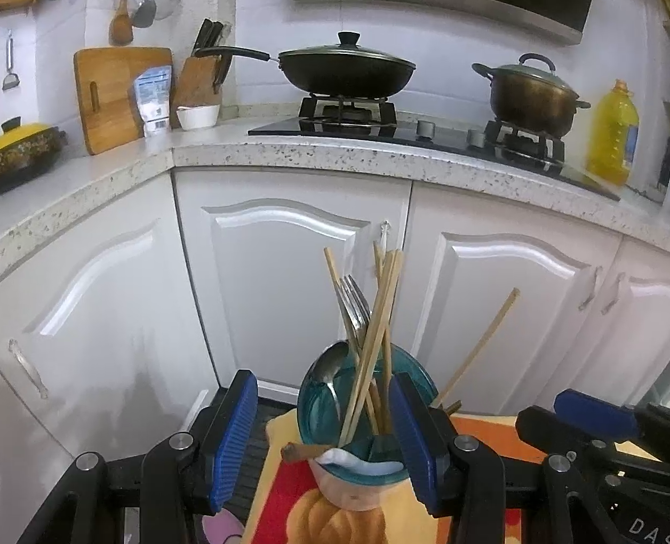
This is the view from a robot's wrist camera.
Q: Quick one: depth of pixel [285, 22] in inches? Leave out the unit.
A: 33.0
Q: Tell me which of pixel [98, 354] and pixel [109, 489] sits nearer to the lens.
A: pixel [109, 489]
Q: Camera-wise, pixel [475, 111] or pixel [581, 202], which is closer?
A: pixel [581, 202]
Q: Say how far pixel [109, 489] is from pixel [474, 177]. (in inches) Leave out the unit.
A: 20.8
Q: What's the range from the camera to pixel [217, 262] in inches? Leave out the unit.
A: 26.4
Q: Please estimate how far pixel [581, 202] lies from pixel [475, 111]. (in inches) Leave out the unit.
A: 24.2
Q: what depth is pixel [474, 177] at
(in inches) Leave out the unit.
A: 18.1
